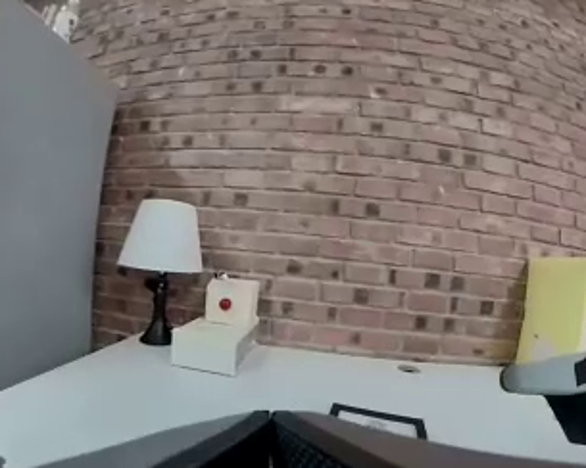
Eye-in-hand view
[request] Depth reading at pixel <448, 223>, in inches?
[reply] 30.1 inches.
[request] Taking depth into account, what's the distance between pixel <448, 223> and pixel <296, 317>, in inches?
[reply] 19.4 inches.
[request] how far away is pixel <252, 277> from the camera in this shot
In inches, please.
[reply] 30.9 inches.
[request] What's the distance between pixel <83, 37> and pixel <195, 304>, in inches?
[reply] 46.2 inches.
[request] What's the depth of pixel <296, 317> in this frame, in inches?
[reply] 30.2 inches.
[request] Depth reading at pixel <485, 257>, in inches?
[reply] 29.5 inches.
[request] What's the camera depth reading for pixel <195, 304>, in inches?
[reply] 30.9 inches.
